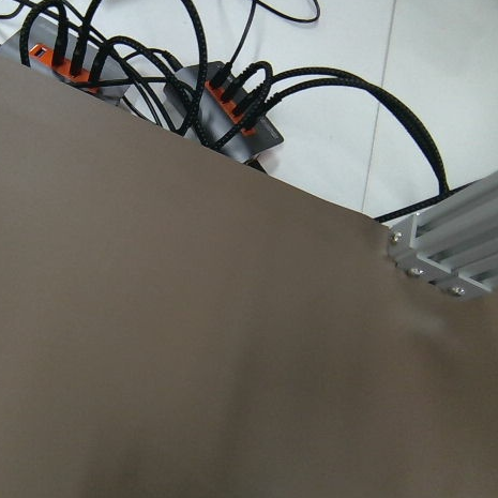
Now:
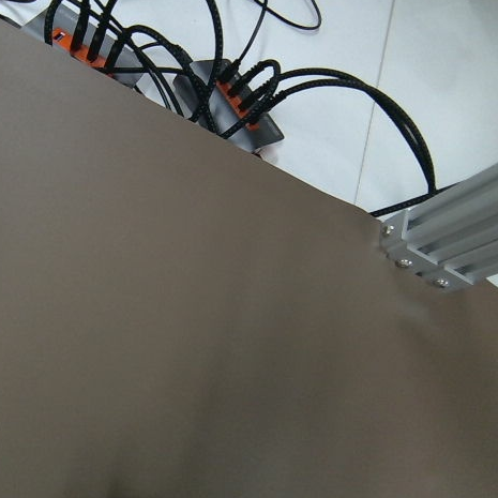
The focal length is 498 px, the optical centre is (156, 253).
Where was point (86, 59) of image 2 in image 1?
[69, 74]
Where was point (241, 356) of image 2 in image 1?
[240, 384]
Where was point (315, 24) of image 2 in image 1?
[313, 15]
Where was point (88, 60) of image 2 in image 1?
[71, 75]
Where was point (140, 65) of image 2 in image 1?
[126, 77]
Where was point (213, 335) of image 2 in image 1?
[209, 364]
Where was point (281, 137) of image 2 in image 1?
[280, 140]
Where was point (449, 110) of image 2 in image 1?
[461, 97]
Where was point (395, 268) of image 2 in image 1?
[406, 277]
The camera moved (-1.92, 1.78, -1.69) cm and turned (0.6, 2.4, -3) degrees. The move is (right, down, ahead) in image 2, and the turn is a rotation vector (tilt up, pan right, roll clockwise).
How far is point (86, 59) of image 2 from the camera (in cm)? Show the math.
Match in image 1: (69, 74)
Lens distortion: small
Without the rotation = (69, 74) rotated by (-0.6, -2.4, 3) degrees = (57, 74)
Disparity in x = 57 - 86 = -29 px
Pixels from centre = 57 - 156 = -99 px
Depth = (focal length * move right - pixels from centre * move ahead) / disparity = (498 * (-1.92) - (-99) * (-1.69)) / (-29) = (-956.16 - 167.31) / (-29) = -1123.47 / (-29) = 38.7 cm
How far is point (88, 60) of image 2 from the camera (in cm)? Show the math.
Match in image 1: (71, 75)
Lens distortion: small
Without the rotation = (71, 75) rotated by (-0.6, -2.4, 3) degrees = (59, 75)
Disparity in x = 59 - 88 = -29 px
Pixels from centre = 59 - 156 = -97 px
Depth = (focal length * move right - pixels from centre * move ahead) / disparity = (498 * (-1.92) - (-97) * (-1.69)) / (-29) = (-956.16 - 163.93) / (-29) = -1120.09 / (-29) = 38.6 cm
